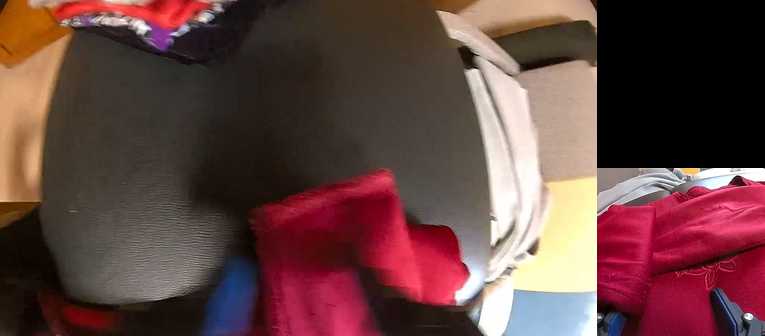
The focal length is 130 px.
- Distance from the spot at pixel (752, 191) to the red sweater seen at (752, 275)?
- 6.0 inches
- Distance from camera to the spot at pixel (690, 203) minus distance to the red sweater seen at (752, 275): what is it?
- About 2.6 inches further away.
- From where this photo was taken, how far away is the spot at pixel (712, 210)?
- The camera is 6.6 inches from the spot at pixel (712, 210).
